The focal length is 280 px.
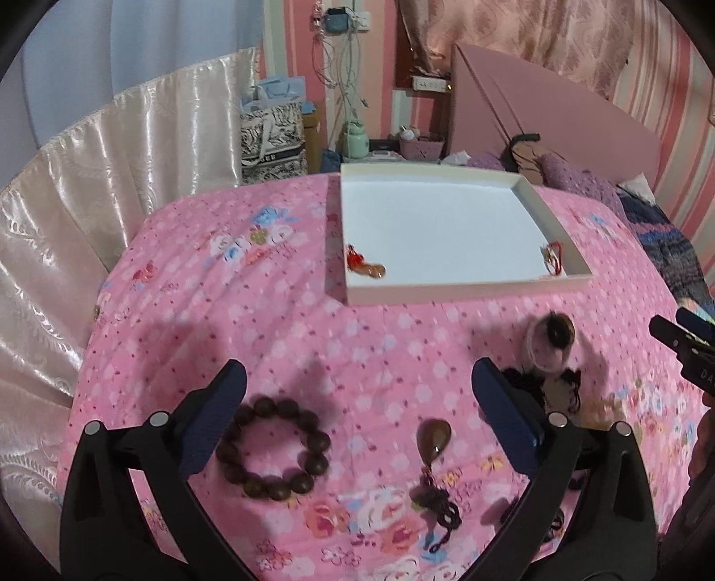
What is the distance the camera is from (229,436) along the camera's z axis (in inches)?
7.36

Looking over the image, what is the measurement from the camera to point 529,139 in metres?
0.982

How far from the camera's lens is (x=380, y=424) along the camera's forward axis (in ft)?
0.688

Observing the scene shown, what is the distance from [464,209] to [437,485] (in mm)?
366

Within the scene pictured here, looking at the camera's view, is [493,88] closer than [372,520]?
No

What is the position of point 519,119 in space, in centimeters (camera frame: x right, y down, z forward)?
(75.1, -76.7, 94.3)

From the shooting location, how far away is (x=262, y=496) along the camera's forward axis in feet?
0.526

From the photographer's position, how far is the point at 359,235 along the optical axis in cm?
34.8

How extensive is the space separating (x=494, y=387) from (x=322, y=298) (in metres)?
0.221

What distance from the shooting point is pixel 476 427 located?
0.667 feet

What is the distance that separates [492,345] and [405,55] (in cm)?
118.0

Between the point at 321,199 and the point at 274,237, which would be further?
the point at 321,199

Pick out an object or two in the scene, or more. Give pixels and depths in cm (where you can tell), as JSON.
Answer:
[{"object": "bead bracelet", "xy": [274, 448]}, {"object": "white tray", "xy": [460, 293], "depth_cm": 27.4}, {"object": "pink blanket", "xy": [313, 340], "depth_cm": 25.8}]

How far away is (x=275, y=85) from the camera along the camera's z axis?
0.837 m

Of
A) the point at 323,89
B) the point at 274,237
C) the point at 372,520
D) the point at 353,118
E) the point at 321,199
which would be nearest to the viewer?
the point at 372,520

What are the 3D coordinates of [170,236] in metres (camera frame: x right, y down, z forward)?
(-0.284, -0.075, 0.347)

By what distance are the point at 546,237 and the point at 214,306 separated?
0.471m

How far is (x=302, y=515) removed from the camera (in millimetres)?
157
